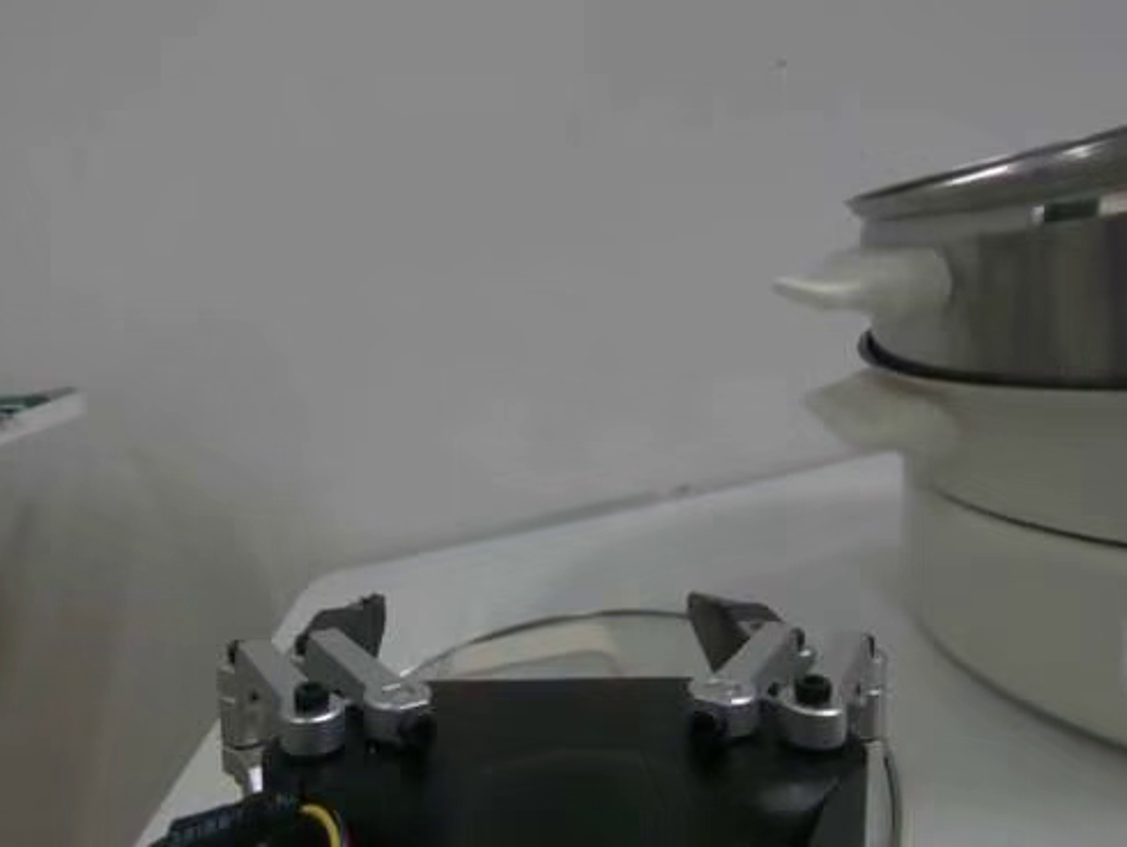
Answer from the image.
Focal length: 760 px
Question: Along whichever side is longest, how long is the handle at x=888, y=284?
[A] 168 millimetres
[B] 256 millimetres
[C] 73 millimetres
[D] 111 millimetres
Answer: C

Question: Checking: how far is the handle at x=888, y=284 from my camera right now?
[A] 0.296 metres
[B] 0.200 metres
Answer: A

